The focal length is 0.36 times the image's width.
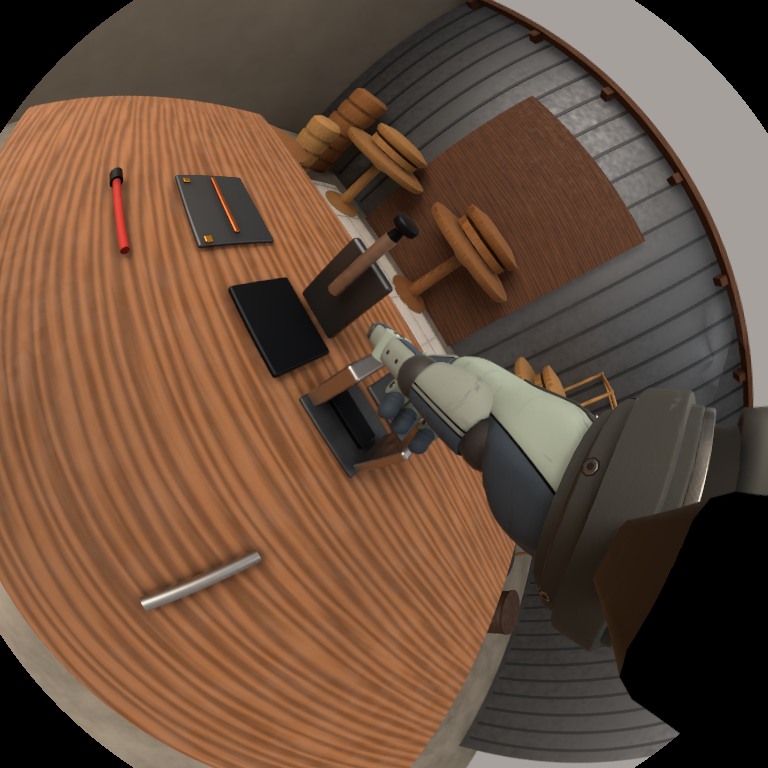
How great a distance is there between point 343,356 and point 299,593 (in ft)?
1.249

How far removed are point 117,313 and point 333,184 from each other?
3.187 meters

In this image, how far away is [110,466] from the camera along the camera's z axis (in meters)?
0.173

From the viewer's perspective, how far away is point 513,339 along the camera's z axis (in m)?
2.479

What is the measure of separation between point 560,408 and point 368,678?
1.571ft

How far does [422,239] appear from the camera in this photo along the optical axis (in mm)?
2487

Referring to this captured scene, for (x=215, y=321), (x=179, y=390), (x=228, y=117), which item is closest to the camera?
(x=179, y=390)

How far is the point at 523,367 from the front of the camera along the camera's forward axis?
2068 millimetres

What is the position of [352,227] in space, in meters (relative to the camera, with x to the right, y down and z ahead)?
(-0.301, -1.496, 2.341)

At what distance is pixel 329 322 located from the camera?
1.431 ft

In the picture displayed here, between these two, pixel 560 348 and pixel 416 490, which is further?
pixel 560 348

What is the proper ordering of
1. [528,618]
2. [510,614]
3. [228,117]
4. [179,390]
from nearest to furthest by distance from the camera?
[179,390] → [228,117] → [510,614] → [528,618]

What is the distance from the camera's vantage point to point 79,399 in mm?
163

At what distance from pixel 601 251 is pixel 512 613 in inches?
117.87

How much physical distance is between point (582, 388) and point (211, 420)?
2.933m

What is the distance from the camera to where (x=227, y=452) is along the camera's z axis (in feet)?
0.923

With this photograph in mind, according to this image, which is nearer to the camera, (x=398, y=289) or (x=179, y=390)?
(x=179, y=390)

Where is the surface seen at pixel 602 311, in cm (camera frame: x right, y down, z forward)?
(199.2, -66.1, 190.8)

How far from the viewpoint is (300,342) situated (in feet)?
1.343

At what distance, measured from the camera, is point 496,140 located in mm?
1693

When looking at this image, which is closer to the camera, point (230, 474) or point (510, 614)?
point (230, 474)

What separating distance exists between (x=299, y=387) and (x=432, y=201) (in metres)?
2.663

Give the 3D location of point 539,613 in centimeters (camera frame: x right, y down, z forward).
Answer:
(158.7, 234.2, 180.4)
